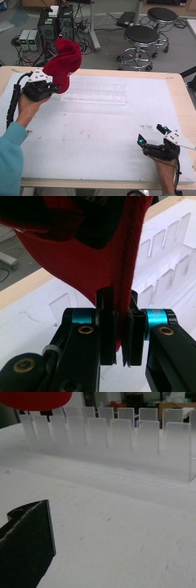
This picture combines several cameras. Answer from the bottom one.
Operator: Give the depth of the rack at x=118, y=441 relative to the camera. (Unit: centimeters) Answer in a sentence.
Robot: The camera is 30.6 cm from the rack at x=118, y=441.
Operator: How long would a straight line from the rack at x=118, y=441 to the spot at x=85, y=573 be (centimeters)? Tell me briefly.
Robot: Just about 17.9 cm.
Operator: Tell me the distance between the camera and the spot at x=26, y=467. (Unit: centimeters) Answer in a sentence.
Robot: The camera is 39.7 cm from the spot at x=26, y=467.
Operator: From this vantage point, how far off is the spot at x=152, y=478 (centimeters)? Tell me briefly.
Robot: Roughly 28.7 cm.
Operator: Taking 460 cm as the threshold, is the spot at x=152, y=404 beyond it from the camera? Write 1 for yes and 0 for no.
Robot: 0
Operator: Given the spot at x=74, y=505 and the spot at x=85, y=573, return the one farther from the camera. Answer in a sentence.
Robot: The spot at x=74, y=505 is further.
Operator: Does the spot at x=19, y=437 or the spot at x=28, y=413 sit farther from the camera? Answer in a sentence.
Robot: The spot at x=19, y=437 sits farther back.
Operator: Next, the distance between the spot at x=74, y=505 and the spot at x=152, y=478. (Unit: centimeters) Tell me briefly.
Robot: 9.7 cm or so.
